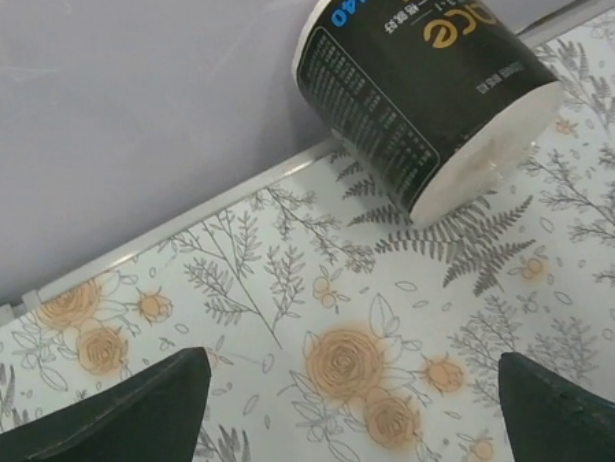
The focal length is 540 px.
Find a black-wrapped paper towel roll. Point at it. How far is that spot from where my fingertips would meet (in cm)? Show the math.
Where the fingertips would meet: at (351, 364), depth ≈ 14.9 cm
Black-wrapped paper towel roll: at (417, 76), depth ≈ 23.8 cm
Ahead = object depth − fingertip depth = 23.8 − 14.9 = 8.9 cm
Right of the fingertips ≈ 2.8 cm
Down from the fingertips ≈ -11.7 cm
Total distance = √(ahead² + right² + down²) = √(8.9² + 2.8² + (-11.7)²) = 15.0 cm
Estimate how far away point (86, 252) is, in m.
0.329
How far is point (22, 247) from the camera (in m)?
0.303
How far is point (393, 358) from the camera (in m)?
0.304
